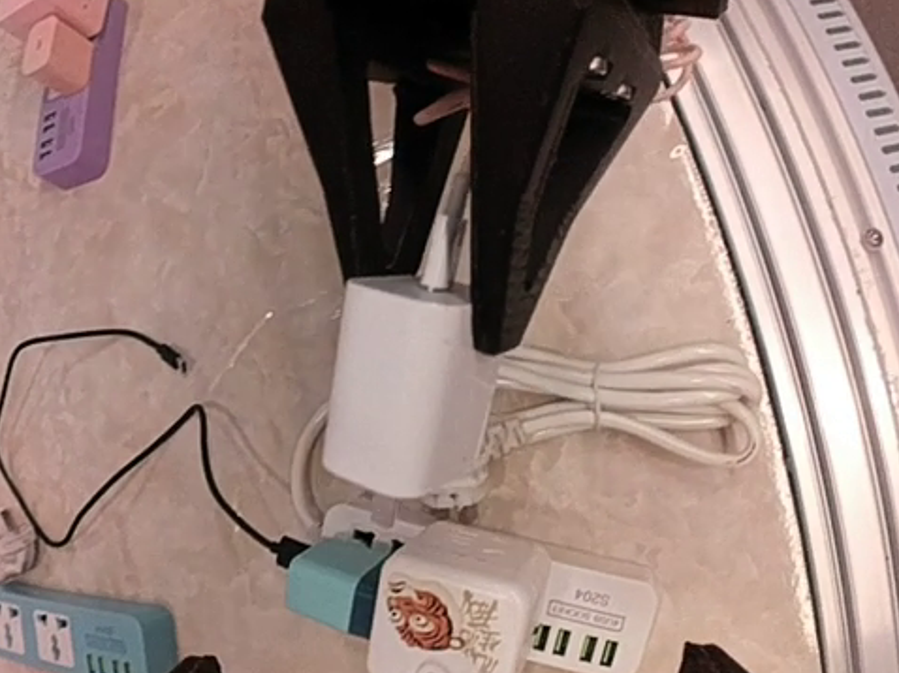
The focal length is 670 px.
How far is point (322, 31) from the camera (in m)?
0.12
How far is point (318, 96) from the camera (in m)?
0.13
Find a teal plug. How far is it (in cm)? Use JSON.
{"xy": [331, 589], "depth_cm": 25.8}
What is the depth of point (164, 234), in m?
0.39
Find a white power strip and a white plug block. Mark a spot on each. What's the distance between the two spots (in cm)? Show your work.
White power strip: pixel (600, 617), depth ~ 27.1 cm
White plug block: pixel (403, 388), depth ~ 13.2 cm
Difference across the image ~ 13.2 cm
Depth difference = 27.1 - 13.2 = 13.9 cm
Total distance = sqrt(difference across the image**2 + depth difference**2) = sqrt(13.2**2 + 13.9**2) = 19.2 cm
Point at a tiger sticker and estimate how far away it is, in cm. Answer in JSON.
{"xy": [422, 619], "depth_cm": 23.0}
